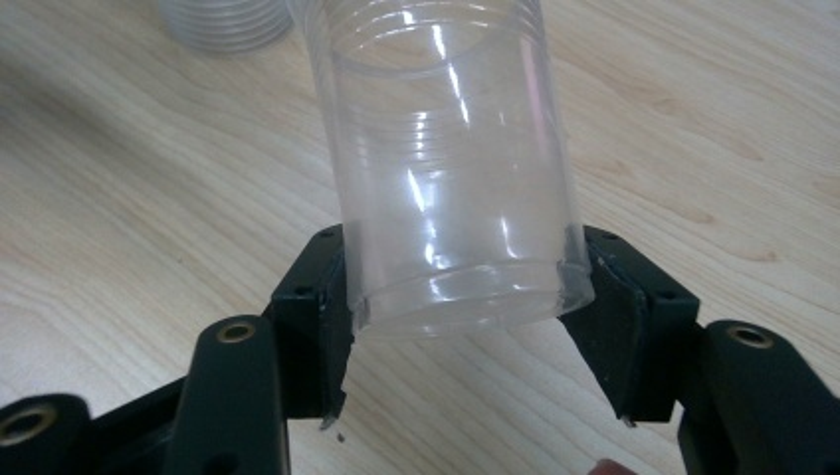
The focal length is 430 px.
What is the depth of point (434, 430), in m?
0.160
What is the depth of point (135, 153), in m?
0.197
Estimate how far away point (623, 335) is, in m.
0.077
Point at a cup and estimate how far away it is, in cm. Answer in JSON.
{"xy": [468, 262], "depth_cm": 7.4}
